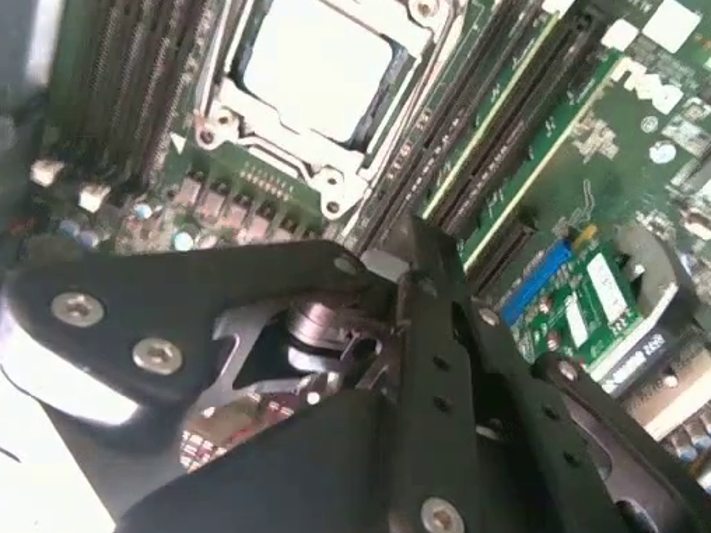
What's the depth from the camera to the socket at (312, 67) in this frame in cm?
19.4
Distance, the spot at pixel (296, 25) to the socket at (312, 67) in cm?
1.4
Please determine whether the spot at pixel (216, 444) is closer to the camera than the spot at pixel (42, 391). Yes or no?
No
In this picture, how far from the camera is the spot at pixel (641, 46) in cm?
17.9
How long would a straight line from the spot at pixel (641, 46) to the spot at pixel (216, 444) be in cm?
23.4
